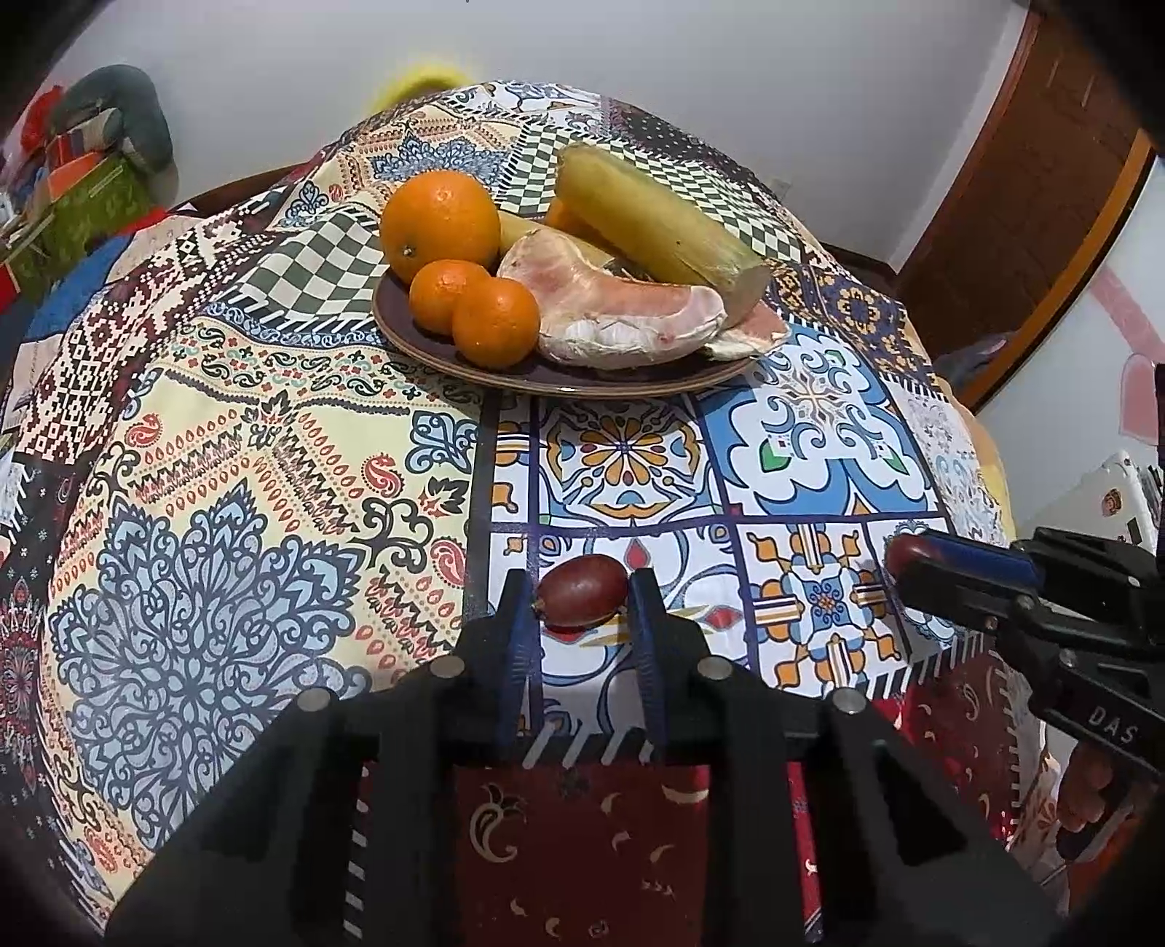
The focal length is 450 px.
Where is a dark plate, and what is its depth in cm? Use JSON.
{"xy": [437, 351], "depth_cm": 15.9}
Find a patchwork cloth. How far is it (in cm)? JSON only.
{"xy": [219, 473], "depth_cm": 12.1}
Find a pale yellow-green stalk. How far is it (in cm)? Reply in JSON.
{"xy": [654, 219], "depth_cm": 15.6}
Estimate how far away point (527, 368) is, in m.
0.165
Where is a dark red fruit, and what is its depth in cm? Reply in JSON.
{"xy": [579, 588], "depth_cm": 11.8}
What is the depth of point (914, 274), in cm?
153.6
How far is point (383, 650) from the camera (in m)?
0.108
